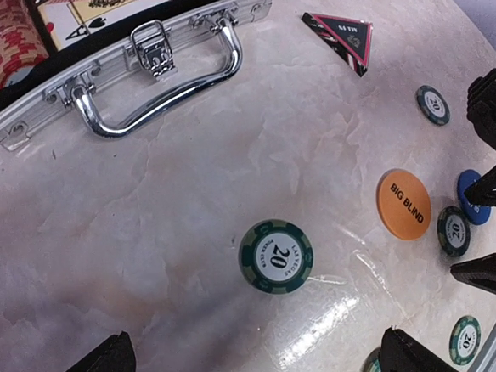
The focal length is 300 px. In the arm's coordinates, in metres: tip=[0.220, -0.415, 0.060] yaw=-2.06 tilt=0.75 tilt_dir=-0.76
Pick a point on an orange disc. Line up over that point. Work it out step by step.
Orange disc: at (403, 205)
Going straight down, the gripper lands at: (230, 329)
Offset right in the image ≈ 0.117 m
Offset up in the image ≈ 0.069 m
Image right, in the arm's axes = (cos(yaw), sin(yaw)) = (cos(-2.06), sin(-2.06)) = (-0.470, -0.883)
Image up, in the arm's axes = (-sin(yaw), cos(yaw)) = (0.883, -0.470)
Move = offset right × image right + offset up × image up = 0.117 × (-0.470, -0.883) + 0.069 × (0.883, -0.470) = (0.006, -0.136) m
Goal = tip + move = (0.220, -0.415) + (0.006, -0.136) = (0.226, -0.551) m
Length of the move = √(0.006² + (-0.136)²) = 0.136 m
Already lined up (within 0.02 m)? 0.136 ≥ 0.02, so no
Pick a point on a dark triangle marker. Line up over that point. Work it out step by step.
Dark triangle marker: at (341, 36)
Going straight down, the gripper lands at: (230, 329)
Offset right in the image ≈ 0.085 m
Offset up in the image ≈ 0.203 m
Image right, in the arm's axes = (cos(yaw), sin(yaw)) = (cos(-2.06), sin(-2.06)) = (-0.470, -0.883)
Image up, in the arm's axes = (-sin(yaw), cos(yaw)) = (0.883, -0.470)
Move = offset right × image right + offset up × image up = 0.085 × (-0.470, -0.883) + 0.203 × (0.883, -0.470) = (0.139, -0.170) m
Goal = tip + move = (0.220, -0.415) + (0.139, -0.170) = (0.359, -0.585) m
Length of the move = √(0.139² + (-0.170)²) = 0.220 m
Already lined up (within 0.02 m)? 0.220 ≥ 0.02, so no
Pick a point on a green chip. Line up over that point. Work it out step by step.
Green chip: at (276, 256)
Going straight down, the gripper lands at: (230, 329)
Offset right in the image ≈ 0.025 m
Offset up in the image ≈ 0.038 m
Image right, in the arm's axes = (cos(yaw), sin(yaw)) = (cos(-2.06), sin(-2.06)) = (-0.470, -0.883)
Image up, in the arm's axes = (-sin(yaw), cos(yaw)) = (0.883, -0.470)
Move = offset right × image right + offset up × image up = 0.025 × (-0.470, -0.883) + 0.038 × (0.883, -0.470) = (0.022, -0.040) m
Goal = tip + move = (0.220, -0.415) + (0.022, -0.040) = (0.242, -0.455) m
Length of the move = √(0.022² + (-0.040)²) = 0.046 m
Already lined up (within 0.02 m)? 0.046 ≥ 0.02, so no
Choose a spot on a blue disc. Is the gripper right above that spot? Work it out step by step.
Blue disc: at (469, 206)
Going straight down, the gripper lands at: (230, 329)
Offset right in the image ≈ 0.194 m
Offset up in the image ≈ 0.070 m
Image right, in the arm's axes = (cos(yaw), sin(yaw)) = (cos(-2.06), sin(-2.06)) = (-0.470, -0.883)
Image up, in the arm's axes = (-sin(yaw), cos(yaw)) = (0.883, -0.470)
Move = offset right × image right + offset up × image up = 0.194 × (-0.470, -0.883) + 0.070 × (0.883, -0.470) = (-0.029, -0.204) m
Goal = tip + move = (0.220, -0.415) + (-0.029, -0.204) = (0.191, -0.619) m
Length of the move = √((-0.029)² + (-0.204)²) = 0.206 m
Lined up (within 0.02 m)? 0.206 ≥ 0.02, so no
